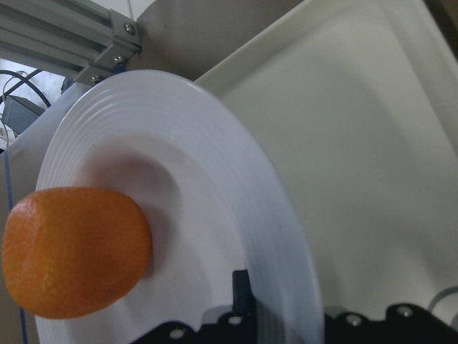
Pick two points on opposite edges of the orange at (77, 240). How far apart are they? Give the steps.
True span ≈ 6.6 cm
Endpoints: (77, 187), (77, 317)
Span in pixels = 317 - 187 = 130 px
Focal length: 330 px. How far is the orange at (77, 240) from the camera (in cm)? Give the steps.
Depth = focal length × true span / span in pixels = 330 × 6.6 / 130 = 16.8 cm
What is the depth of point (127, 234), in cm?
18.2
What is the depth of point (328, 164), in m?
0.18
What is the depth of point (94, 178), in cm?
19.5
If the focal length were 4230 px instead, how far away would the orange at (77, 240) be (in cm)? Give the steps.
Depth = focal length × true span / span in pixels = 4230 × 6.6 / 130 = 214.8 cm
